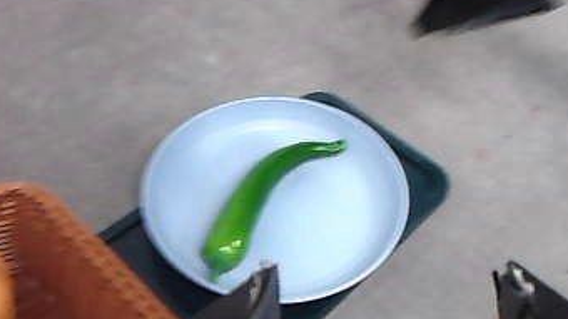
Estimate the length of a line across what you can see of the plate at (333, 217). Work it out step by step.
Actual size ≈ 20.8 cm
Opposite edges: (141, 199), (408, 199)
Size in pixels = 408 - 141 = 267 px
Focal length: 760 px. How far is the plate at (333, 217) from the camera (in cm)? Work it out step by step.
Depth = focal length · actual size / size in pixels = 760 · 20.8 / 267 = 59.2 cm
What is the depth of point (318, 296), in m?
0.538
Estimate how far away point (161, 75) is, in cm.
69.3
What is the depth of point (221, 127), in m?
0.648
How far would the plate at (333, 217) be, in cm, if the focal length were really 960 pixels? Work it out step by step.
Depth = focal length · actual size / size in pixels = 960 · 20.8 / 267 = 74.8 cm
